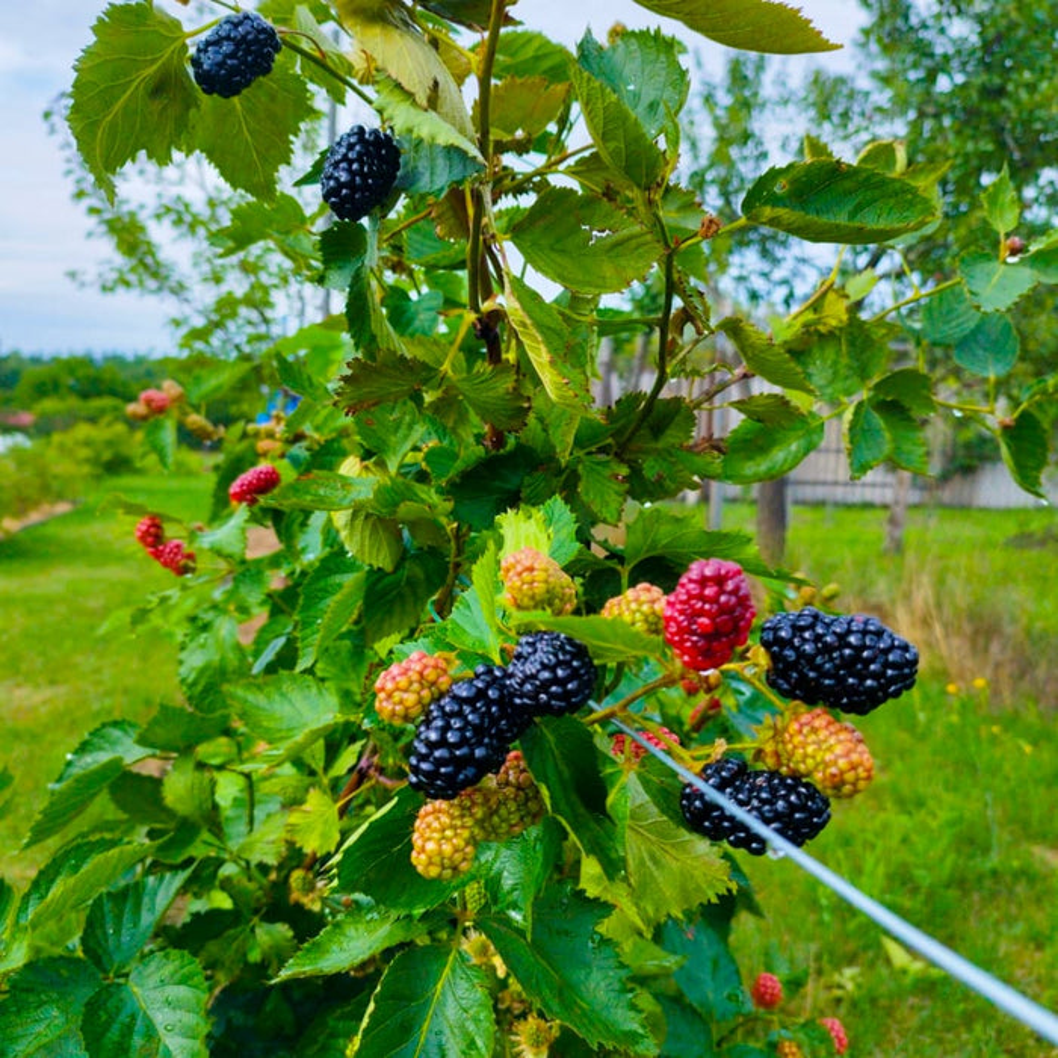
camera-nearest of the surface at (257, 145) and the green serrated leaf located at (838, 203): The green serrated leaf located at (838, 203)
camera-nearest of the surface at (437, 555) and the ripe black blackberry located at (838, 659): The ripe black blackberry located at (838, 659)
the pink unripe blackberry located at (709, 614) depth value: 28.5 cm
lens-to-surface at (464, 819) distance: 31.9 cm
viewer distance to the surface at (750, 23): 32.1 cm
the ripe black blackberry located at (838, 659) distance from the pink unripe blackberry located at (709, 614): 3.2 cm
